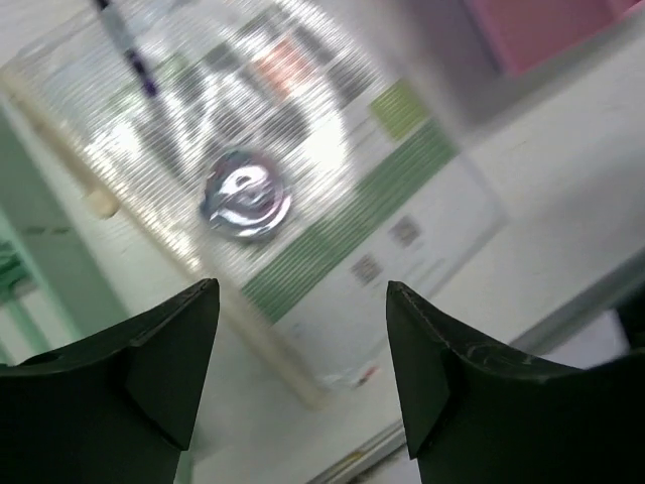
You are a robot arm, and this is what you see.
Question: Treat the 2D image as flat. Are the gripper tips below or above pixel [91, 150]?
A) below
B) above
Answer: A)

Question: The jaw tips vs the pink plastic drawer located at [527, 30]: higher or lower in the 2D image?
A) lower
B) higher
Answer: A)

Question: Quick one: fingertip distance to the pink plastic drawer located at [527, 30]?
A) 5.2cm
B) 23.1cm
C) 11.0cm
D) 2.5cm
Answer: B)

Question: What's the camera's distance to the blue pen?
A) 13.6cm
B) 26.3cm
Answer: B)

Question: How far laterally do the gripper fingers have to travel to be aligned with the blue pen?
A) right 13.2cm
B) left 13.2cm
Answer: B)

